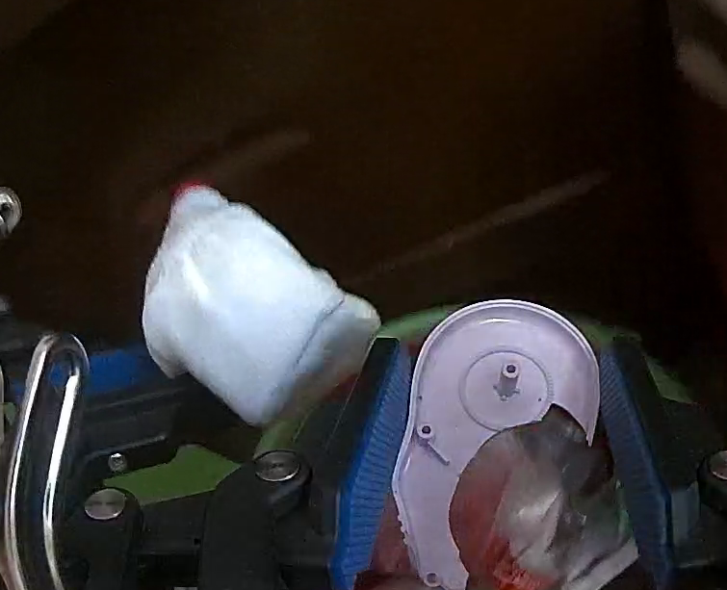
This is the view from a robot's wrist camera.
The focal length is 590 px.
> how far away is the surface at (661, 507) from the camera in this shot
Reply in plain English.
It's 68 millimetres away.
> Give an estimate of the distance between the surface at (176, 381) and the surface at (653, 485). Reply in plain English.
They're about 108 millimetres apart.
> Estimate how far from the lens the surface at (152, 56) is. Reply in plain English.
Roughly 190 millimetres from the viewpoint.
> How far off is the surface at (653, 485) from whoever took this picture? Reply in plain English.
Close to 71 millimetres.
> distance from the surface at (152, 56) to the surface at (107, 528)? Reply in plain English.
About 168 millimetres apart.
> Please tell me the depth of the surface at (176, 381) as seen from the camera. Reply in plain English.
Its depth is about 140 millimetres.
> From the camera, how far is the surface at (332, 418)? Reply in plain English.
About 98 millimetres.
